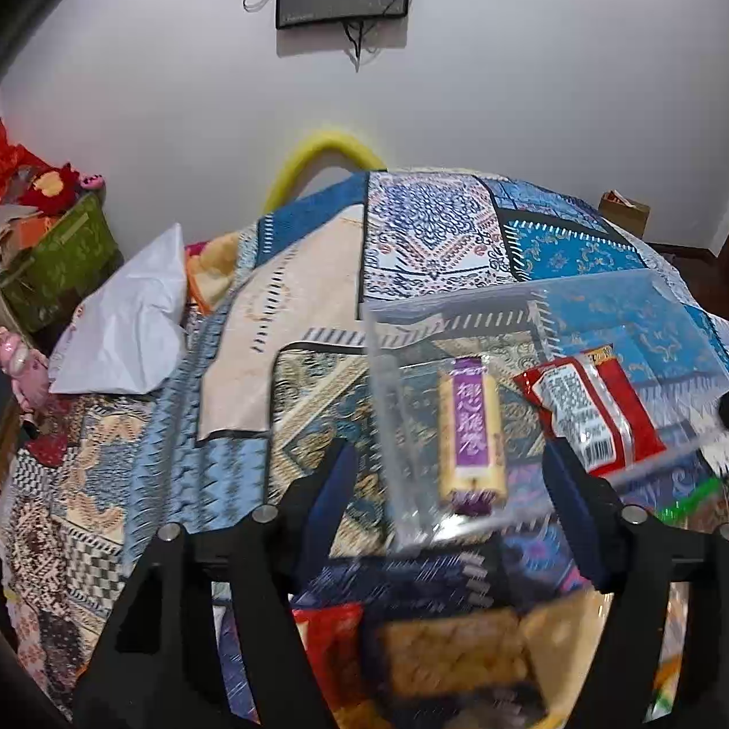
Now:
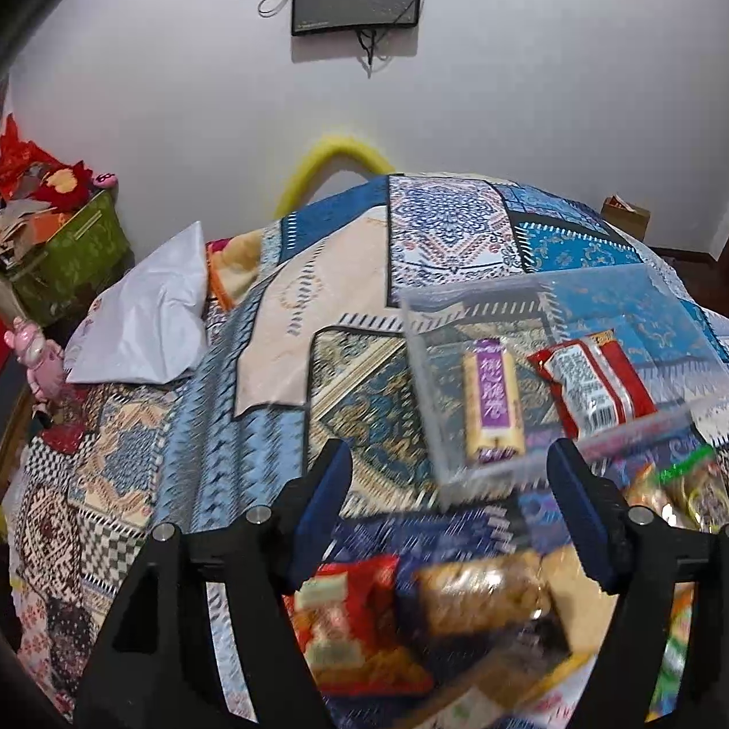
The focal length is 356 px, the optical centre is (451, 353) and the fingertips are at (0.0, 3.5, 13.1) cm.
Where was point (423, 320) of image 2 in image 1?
[398, 333]
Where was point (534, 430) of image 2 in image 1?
[519, 464]
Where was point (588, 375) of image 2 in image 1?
[582, 401]
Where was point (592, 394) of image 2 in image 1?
[586, 425]
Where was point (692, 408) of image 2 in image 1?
[698, 432]
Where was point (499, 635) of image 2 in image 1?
[469, 699]
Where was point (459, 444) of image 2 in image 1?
[432, 480]
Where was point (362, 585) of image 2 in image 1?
[324, 634]
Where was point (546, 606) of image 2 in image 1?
[522, 670]
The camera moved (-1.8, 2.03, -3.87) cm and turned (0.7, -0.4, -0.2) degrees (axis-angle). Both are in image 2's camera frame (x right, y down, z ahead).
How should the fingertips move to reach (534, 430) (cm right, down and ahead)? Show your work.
In image 1: (519, 464)
Lens distortion: too large to triangulate
Depth ≈ 28.5 cm
Right of the camera ≈ 6.9 cm
Down from the camera ≈ 6.4 cm
Offset = (right, down, depth) − fingertips = (6.9, 6.4, 28.5) − (0.0, 3.5, 13.1) = (6.9, 2.9, 15.4) cm
Is that point where the fingertips would close? no
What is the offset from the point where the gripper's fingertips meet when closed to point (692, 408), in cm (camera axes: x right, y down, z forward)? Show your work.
In image 1: (698, 432)
Lens distortion: too large to triangulate
Depth ≈ 26.8 cm
Right of the camera ≈ 22.0 cm
Down from the camera ≈ 5.1 cm
Offset = (right, down, depth) − fingertips = (22.0, 5.1, 26.8) − (0.0, 3.5, 13.1) = (22.0, 1.6, 13.7) cm
Is that point where the fingertips would close? no
